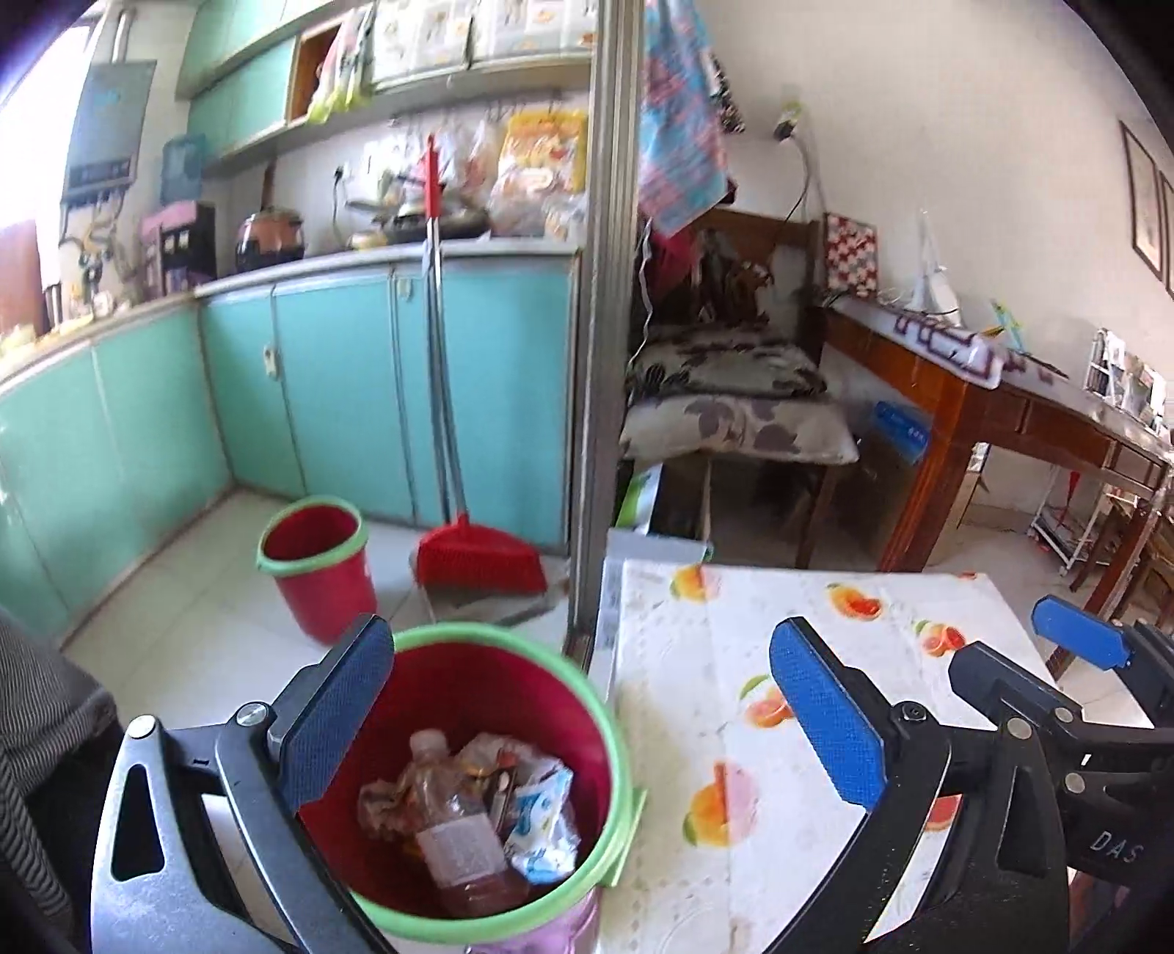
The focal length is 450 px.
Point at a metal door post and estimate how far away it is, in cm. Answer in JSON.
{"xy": [602, 366], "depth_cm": 66.2}
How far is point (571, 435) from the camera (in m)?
0.989
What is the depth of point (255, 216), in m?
0.997
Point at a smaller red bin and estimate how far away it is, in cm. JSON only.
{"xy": [316, 565], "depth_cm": 71.4}
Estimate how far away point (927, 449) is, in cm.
54.0
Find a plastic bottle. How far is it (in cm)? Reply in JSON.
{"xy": [456, 829], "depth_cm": 25.6}
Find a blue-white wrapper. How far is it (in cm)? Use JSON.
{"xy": [539, 821], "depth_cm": 29.4}
